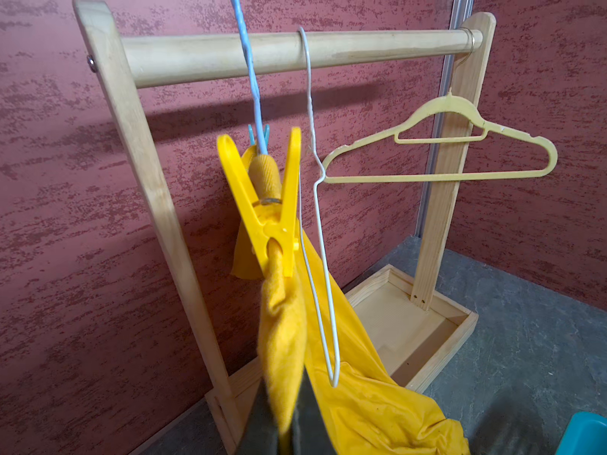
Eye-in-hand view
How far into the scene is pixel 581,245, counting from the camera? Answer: 70.1 centimetres
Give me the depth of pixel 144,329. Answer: 39.7 centimetres
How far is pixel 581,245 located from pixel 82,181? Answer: 104.7 centimetres
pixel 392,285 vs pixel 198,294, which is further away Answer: pixel 392,285
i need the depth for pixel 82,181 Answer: 28.1 centimetres
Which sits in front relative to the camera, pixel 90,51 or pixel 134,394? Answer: pixel 90,51
